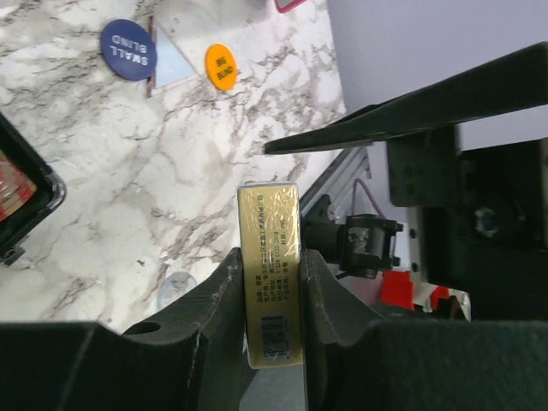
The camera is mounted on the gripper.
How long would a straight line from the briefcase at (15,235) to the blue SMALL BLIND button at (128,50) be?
6.8 inches
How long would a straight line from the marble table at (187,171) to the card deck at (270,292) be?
10.9 inches
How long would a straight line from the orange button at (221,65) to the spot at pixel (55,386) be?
16.4 inches
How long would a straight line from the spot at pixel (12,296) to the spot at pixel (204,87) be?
10.0 inches
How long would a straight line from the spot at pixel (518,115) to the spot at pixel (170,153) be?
22.9 inches
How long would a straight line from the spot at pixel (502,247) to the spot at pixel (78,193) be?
11.1 inches
